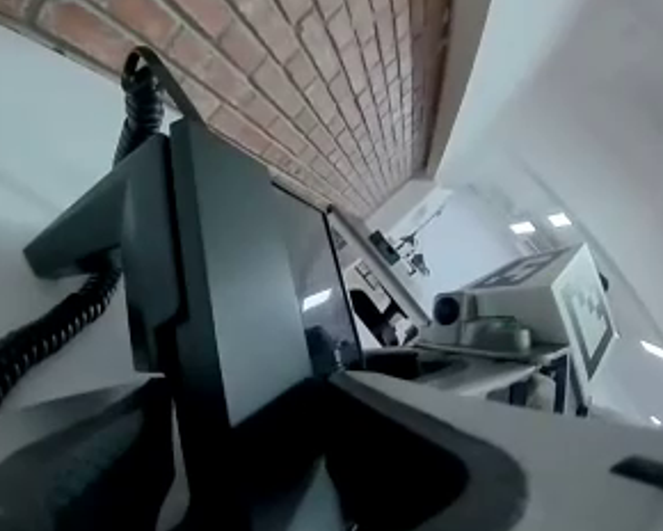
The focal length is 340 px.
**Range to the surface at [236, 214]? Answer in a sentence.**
From the viewpoint of this photo, the surface at [236, 214] is 11 centimeters away.

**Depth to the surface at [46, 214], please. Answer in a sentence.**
The surface at [46, 214] is at a depth of 14 centimeters.

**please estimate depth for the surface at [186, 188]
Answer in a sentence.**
The distance from the camera to the surface at [186, 188] is 9 centimeters.

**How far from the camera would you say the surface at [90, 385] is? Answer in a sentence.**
The surface at [90, 385] sits 11 centimeters from the camera.

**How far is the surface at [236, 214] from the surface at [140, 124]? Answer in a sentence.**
From the surface at [236, 214] to the surface at [140, 124] it is 5 centimeters.

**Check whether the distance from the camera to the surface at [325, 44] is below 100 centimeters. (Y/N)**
Y

